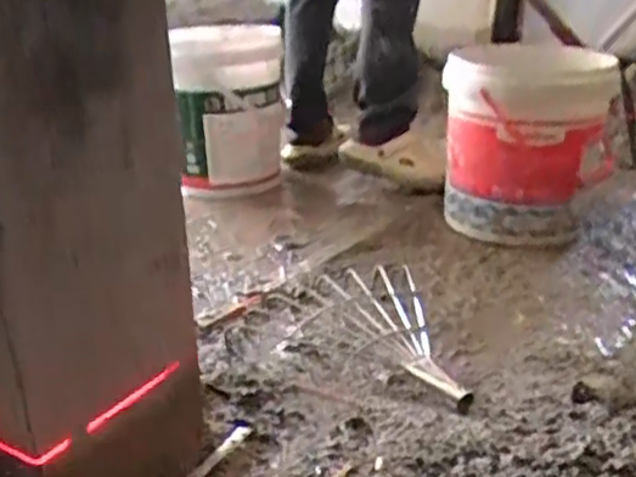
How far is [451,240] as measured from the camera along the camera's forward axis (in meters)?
1.460

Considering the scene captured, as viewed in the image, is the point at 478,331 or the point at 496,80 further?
the point at 496,80

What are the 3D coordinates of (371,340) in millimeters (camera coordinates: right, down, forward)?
(76, 145, 1077)

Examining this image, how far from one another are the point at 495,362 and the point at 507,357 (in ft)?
0.069

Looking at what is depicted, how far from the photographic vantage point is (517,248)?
142.6cm

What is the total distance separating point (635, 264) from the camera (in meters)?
1.361

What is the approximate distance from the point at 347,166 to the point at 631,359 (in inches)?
34.74

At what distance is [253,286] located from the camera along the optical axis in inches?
51.02

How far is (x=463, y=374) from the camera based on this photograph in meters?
1.027

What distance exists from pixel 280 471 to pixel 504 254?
2.362ft

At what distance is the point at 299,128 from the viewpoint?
218.7 cm

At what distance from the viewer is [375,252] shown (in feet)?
4.658

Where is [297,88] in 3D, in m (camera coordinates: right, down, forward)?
(-0.059, -0.422, 2.106)

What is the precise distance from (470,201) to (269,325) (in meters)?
0.524

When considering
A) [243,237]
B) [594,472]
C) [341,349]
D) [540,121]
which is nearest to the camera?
[594,472]

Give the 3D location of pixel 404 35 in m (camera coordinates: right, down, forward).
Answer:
(0.197, -0.463, 1.726)

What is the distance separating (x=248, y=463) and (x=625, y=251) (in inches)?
35.07

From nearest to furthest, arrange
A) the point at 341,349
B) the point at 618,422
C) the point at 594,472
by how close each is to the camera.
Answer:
the point at 594,472
the point at 618,422
the point at 341,349

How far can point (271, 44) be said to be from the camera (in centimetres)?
185.7

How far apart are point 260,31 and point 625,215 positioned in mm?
932

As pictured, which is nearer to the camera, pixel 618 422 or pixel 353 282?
pixel 618 422

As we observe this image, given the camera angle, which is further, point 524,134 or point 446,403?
point 524,134

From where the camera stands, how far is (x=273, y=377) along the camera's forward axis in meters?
1.004
